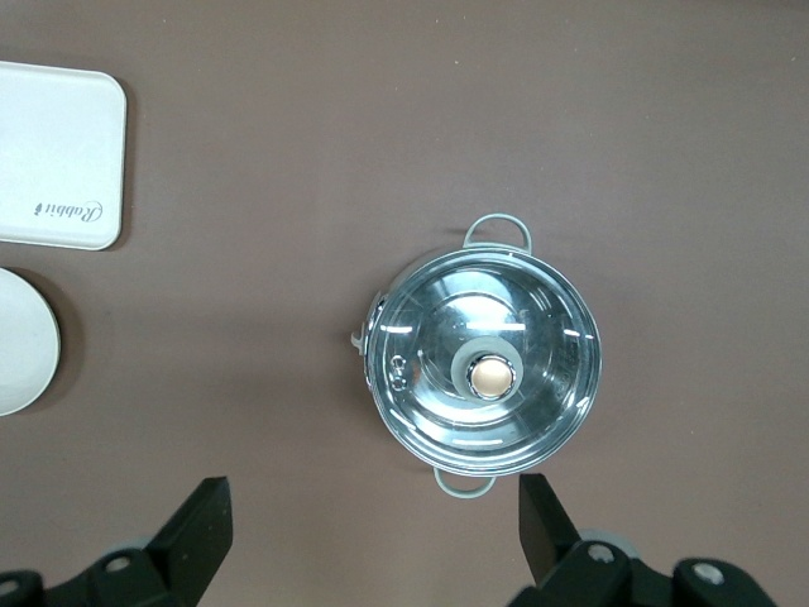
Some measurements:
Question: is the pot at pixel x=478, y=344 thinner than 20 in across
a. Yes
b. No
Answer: a

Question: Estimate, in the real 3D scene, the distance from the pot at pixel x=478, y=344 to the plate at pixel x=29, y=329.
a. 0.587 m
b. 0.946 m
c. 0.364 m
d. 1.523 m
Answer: a

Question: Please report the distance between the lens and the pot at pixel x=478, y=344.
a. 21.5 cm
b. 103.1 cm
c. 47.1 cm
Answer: c

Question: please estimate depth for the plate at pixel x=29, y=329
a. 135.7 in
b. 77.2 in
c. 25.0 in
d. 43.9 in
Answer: c

